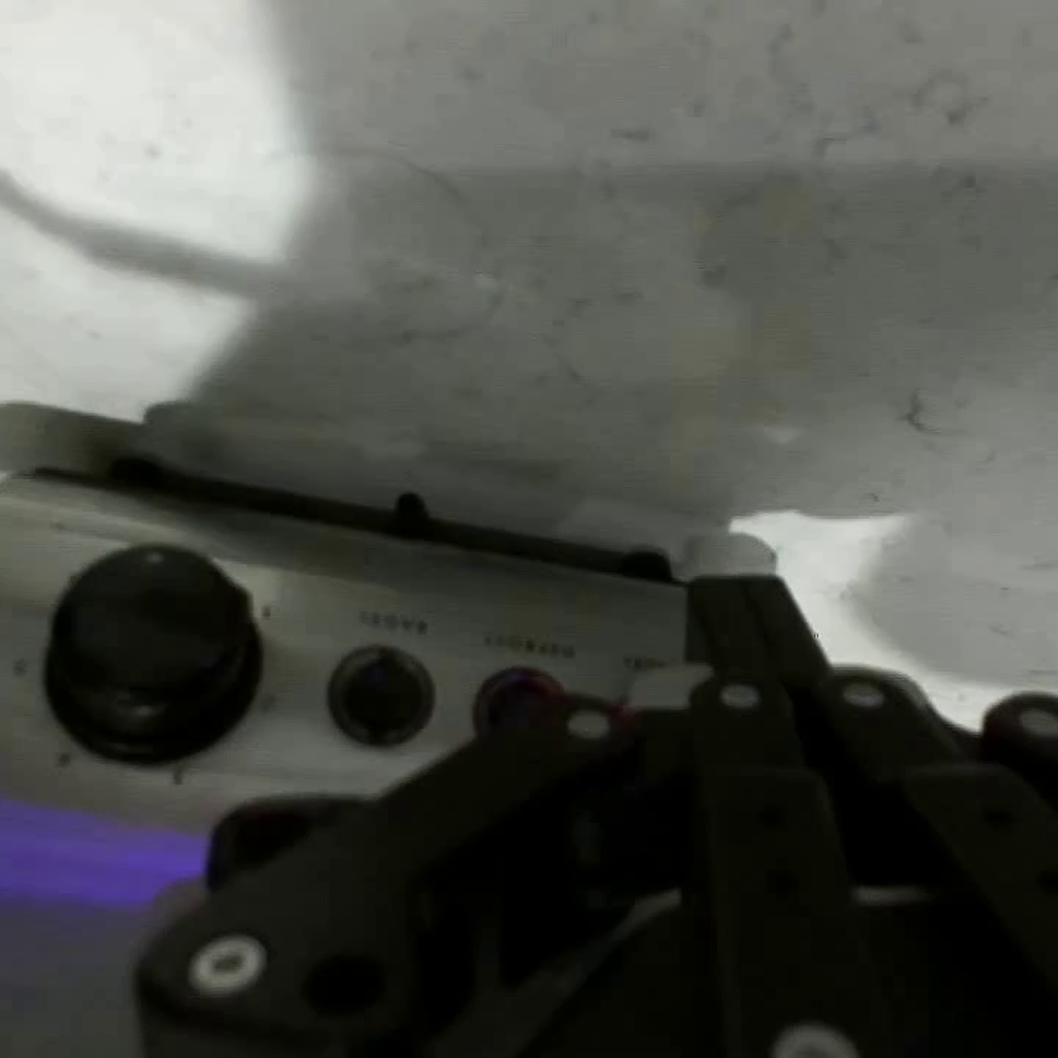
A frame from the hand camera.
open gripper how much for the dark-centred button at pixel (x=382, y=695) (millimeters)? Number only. 17
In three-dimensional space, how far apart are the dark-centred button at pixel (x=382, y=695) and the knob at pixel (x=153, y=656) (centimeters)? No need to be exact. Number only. 4
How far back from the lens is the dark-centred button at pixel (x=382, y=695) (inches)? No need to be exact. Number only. 7
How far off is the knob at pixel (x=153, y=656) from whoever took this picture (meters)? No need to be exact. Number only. 0.15
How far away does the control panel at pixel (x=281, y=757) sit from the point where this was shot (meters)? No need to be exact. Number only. 0.16
